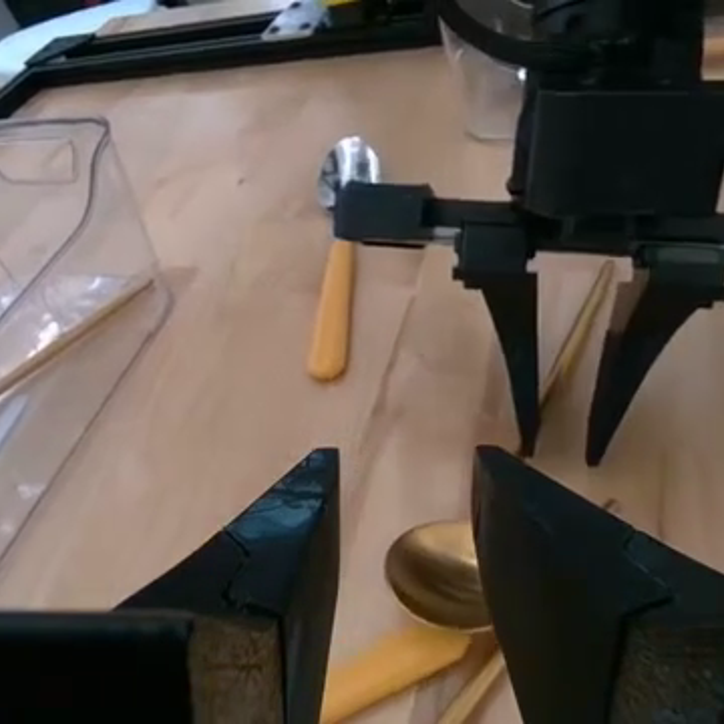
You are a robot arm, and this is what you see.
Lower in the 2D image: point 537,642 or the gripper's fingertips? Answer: point 537,642
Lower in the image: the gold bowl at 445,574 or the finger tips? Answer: the gold bowl at 445,574
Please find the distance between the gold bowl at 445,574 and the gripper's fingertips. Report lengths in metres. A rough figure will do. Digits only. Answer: 0.14
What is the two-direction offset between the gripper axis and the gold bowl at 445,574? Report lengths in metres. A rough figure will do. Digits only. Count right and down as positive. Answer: (0.03, 0.09)
